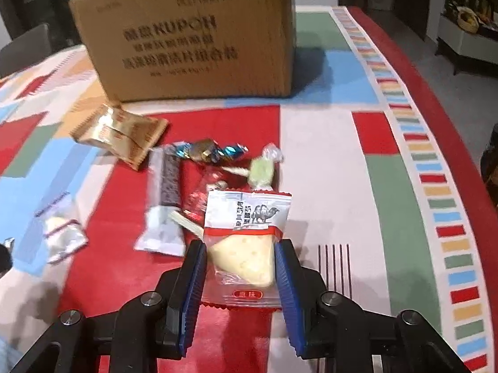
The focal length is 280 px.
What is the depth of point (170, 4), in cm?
21.4
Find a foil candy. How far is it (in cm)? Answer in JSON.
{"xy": [207, 149], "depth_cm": 21.6}
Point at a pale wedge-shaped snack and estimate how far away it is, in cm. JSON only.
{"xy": [245, 245], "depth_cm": 12.5}
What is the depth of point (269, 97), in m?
0.285
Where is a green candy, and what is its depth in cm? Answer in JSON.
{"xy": [262, 172], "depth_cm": 20.6}
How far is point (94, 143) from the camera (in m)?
0.243
